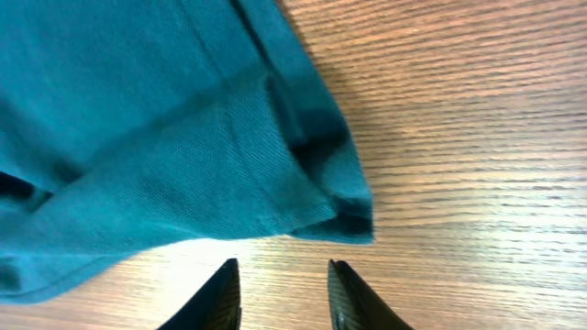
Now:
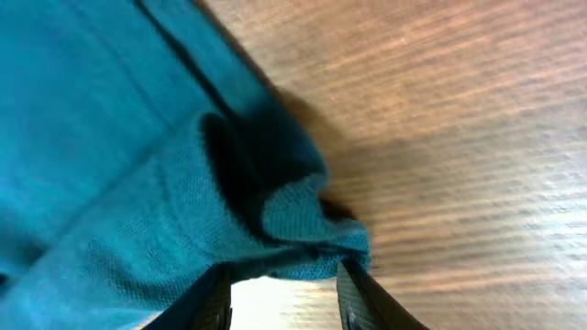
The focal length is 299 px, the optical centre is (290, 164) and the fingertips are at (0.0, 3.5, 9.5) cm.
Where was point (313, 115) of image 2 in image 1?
[337, 78]
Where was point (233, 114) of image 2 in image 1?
[278, 72]
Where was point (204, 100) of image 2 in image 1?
[255, 55]
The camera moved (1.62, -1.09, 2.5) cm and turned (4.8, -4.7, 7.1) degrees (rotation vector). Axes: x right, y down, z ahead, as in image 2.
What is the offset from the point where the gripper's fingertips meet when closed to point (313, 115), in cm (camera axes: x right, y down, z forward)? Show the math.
Match in image 1: (337, 78)
Lens distortion: small
Without the rotation = (337, 78) rotated by (-4.8, 4.7, -7.1) degrees = (352, 97)
Disparity in x = 352 - 313 = 39 px
Pixels from centre = 352 - 290 = 62 px
Depth = (focal length * move right - pixels from centre * move ahead) / disparity = (299 * 1.62 - 62 * 2.5) / 39 = (484.38 - 155) / 39 = 329.38 / 39 = 8.4 cm
Right of the camera = (x - centre x) * depth / focal length = (313 - 290) * 8.4 / 299 = 0.6 cm
Down from the camera = (y - centre y) * depth / focal length = (115 - 164) * 8.4 / 299 = -1.4 cm
Offset = (right, down, depth) - fingertips = (0.6, -1.4, 8.4) - (0.0, 3.5, 9.5) = (0.6, -4.9, -1.1) cm
Would closing now pinch that exact spot? no
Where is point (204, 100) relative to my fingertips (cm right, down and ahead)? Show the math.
Match in image 1: (255, 55)
Lens distortion: small
Without the rotation = (255, 55) rotated by (-4.8, 4.7, -7.1) degrees = (269, 87)
Disparity in x = 269 - 204 = 65 px
Pixels from centre = 269 - 290 = -21 px
Depth = (focal length * move right - pixels from centre * move ahead) / disparity = (299 * 1.62 - (-21) * 2.5) / 65 = (484.38 - (-52.5)) / 65 = 536.88 / 65 = 8.3 cm
Right of the camera = (x - centre x) * depth / focal length = (204 - 290) * 8.3 / 299 = -2.4 cm
Down from the camera = (y - centre y) * depth / focal length = (100 - 164) * 8.3 / 299 = -1.8 cm
Offset = (right, down, depth) - fingertips = (-2.4, -1.8, 8.3) - (0.0, 3.5, 9.5) = (-2.4, -5.3, -1.2) cm
Would closing now pinch that exact spot? no
